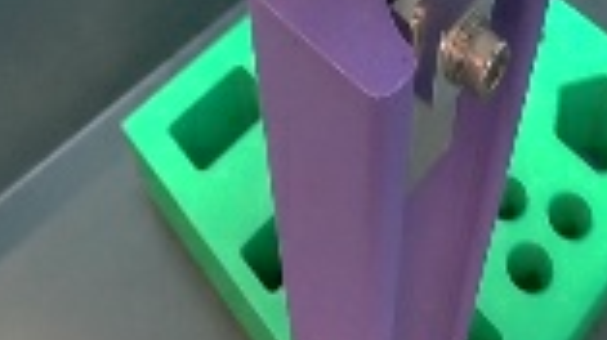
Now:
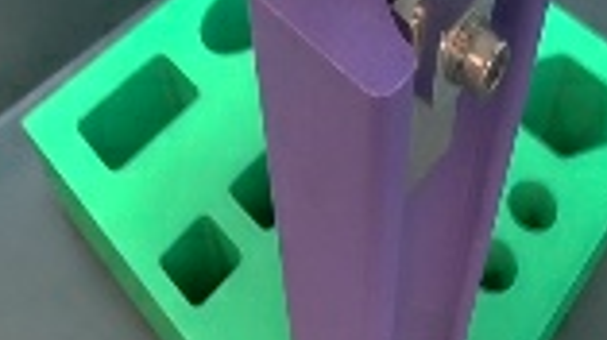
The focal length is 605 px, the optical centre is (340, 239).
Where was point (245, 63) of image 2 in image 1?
hidden
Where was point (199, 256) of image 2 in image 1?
[272, 248]
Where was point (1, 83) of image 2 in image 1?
[100, 87]
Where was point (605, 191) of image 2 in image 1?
out of view
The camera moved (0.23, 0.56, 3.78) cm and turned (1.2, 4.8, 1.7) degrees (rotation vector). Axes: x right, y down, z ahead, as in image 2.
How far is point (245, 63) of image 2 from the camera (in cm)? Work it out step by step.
Match in image 1: hidden, so can't triangulate
Depth ≈ 30.2 cm
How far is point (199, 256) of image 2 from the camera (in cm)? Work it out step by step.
Match in image 1: (272, 248)
Lens distortion: small
Corrected for the turn = (272, 248) rotated by (-1.2, -4.8, -1.7) degrees = (221, 264)
Disparity in x = 221 - 199 = 22 px
Pixels from centre = 221 - 340 = -119 px
Depth = (focal length × move right - pixels from centre × move ahead) / disparity = (605 × 0.23 - (-119) × 3.78) / 22 = (139.15 - (-449.82)) / 22 = 588.97 / 22 = 26.8 cm
